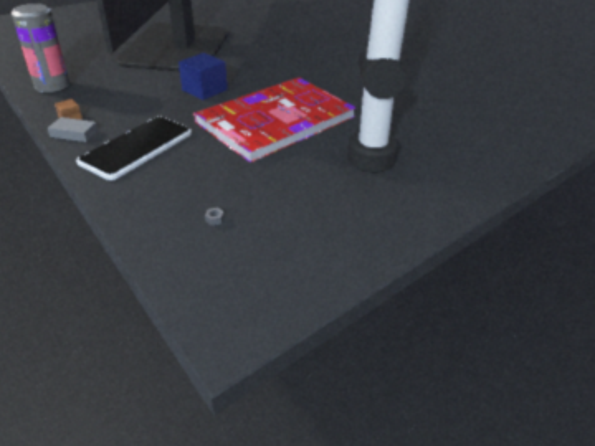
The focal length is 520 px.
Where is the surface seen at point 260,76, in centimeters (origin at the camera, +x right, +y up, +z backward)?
(-6.9, 27.0, -94.0)

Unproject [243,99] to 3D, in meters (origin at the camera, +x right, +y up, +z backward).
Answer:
(-0.087, 0.201, -0.835)

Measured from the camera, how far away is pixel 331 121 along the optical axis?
0.80 metres

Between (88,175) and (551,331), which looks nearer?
(88,175)

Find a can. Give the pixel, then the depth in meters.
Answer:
(42,47), 0.821 meters

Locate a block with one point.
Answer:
(204, 76)

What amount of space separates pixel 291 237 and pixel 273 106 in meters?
0.29

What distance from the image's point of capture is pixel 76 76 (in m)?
0.93

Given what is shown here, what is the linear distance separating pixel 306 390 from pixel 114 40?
91.5cm

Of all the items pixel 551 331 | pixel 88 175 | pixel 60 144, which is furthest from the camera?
pixel 551 331

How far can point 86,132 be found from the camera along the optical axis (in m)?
0.76

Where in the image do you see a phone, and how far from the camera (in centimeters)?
(133,147), 74.0 centimeters

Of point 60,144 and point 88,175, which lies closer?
point 88,175

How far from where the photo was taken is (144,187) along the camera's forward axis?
0.69 metres

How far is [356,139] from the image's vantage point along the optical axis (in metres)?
0.71

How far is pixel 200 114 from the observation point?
79.7 centimetres

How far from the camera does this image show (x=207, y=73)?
0.84m

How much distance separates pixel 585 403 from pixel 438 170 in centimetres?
91.1

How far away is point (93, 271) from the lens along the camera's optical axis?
1.61 metres

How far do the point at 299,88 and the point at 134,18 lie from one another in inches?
11.20

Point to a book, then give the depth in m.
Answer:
(273,118), 0.792 m
